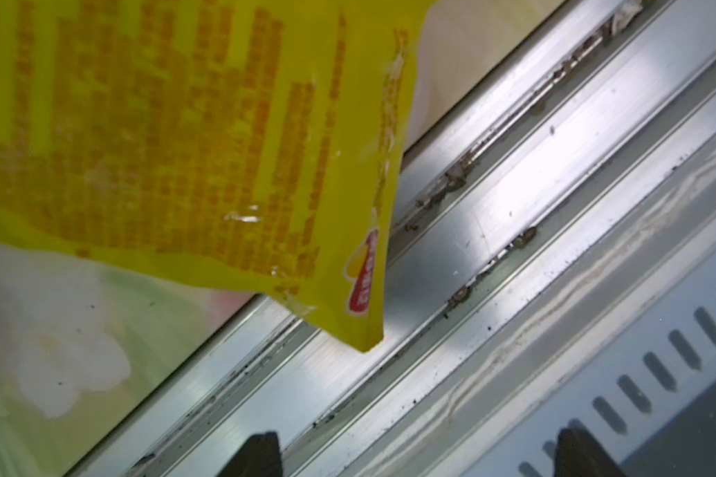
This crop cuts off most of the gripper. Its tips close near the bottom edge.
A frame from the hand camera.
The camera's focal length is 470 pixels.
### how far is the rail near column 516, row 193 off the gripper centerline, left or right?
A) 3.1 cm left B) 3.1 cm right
B

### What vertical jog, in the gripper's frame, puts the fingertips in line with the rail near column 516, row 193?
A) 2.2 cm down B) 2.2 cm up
B

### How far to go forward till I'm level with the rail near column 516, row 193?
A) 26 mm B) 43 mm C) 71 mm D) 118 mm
C

